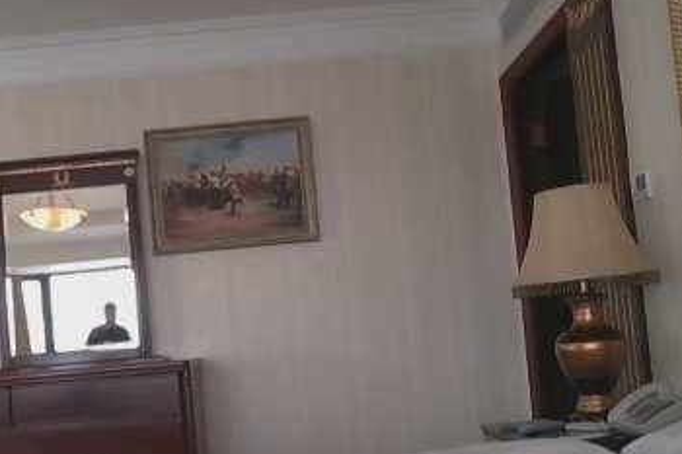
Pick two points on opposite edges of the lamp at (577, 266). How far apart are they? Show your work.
Actual size: about 57.3 cm
Edge pixels: (539, 193), (625, 359)
Size in the image = sqrt((625 - 539)^2 + (359 - 193)^2) = 187 px
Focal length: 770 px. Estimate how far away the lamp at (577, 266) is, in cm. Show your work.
Depth = focal length * actual size / size in the image = 770 * 57.3 / 187 = 235.9 cm
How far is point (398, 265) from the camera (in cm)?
366.0
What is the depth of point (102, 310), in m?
3.624
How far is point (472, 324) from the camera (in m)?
3.644
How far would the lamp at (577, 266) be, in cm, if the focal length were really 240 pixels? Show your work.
Depth = focal length * actual size / size in the image = 240 * 57.3 / 187 = 73.5 cm
